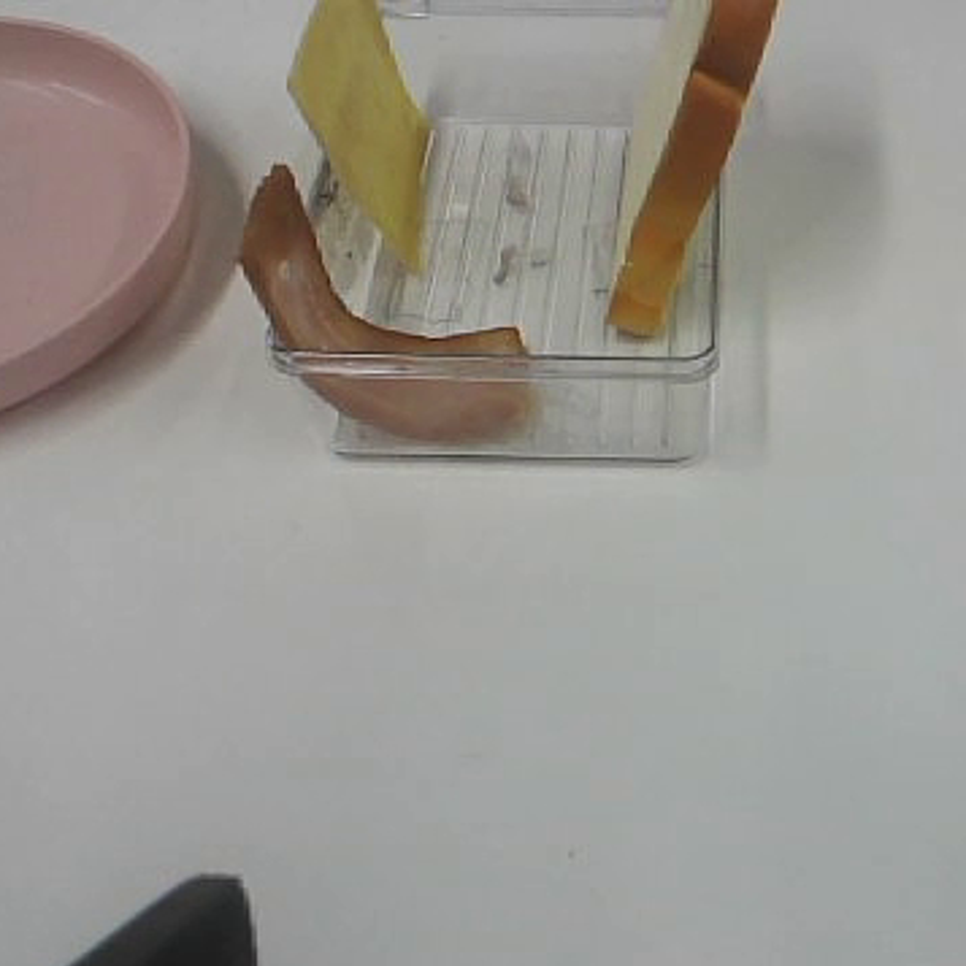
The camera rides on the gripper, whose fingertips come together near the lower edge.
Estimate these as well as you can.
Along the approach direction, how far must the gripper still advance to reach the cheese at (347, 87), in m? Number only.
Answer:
0.386
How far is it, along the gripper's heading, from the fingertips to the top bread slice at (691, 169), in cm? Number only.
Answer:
32.2
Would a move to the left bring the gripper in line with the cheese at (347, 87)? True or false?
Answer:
true
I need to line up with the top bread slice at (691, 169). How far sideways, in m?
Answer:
0.011 right
